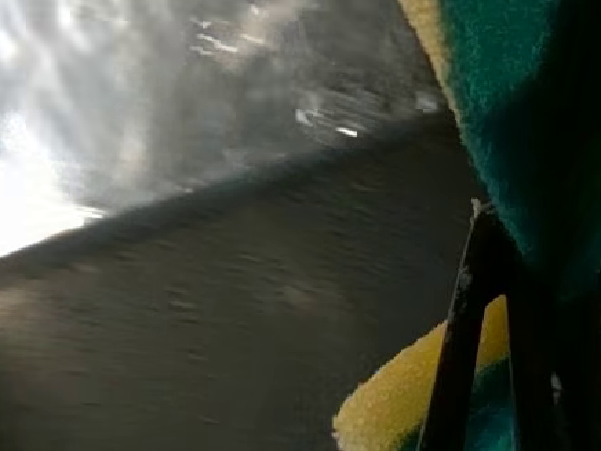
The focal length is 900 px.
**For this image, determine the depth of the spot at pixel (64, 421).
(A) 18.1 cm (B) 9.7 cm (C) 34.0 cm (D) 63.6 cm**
(C)

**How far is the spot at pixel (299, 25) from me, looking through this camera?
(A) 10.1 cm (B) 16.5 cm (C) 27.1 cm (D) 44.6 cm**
(D)

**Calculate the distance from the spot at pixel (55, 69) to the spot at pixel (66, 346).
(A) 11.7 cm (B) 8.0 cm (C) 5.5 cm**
(A)

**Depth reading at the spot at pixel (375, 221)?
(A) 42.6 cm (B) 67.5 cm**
(A)

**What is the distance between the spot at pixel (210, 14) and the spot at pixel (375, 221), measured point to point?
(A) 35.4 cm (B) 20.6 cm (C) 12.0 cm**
(C)

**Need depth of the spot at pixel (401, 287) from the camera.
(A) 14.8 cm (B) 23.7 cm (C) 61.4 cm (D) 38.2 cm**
(D)

